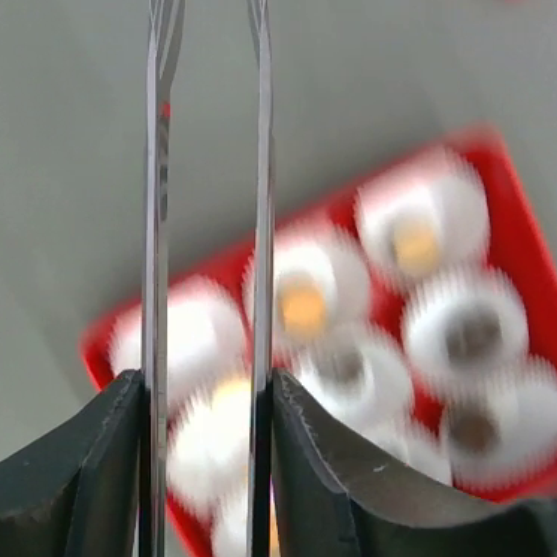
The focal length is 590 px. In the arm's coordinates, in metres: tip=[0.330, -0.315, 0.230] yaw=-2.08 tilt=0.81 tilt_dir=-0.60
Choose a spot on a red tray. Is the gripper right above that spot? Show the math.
Red tray: pixel (517, 247)
Going straight down, the gripper lands at: (176, 321)
Error right in the image ≈ 0.191 m
Error up in the image ≈ 0.043 m
Image right, in the arm's axes = (cos(yaw), sin(yaw)) = (cos(-2.08), sin(-2.08)) = (-0.487, -0.873)
Image up, in the arm's axes = (-sin(yaw), cos(yaw)) = (0.873, -0.487)
Move = error right × image right + error up × image up = 0.191 × (-0.487, -0.873) + 0.043 × (0.873, -0.487) = (-0.055, -0.188) m
New position = tip + move = (0.330, -0.315) + (-0.055, -0.188) = (0.275, -0.503) m
Distance to move = √((-0.055)² + (-0.188)²) = 0.196 m
Lined up (within 0.02 m)? 0.196 ≥ 0.02, so no
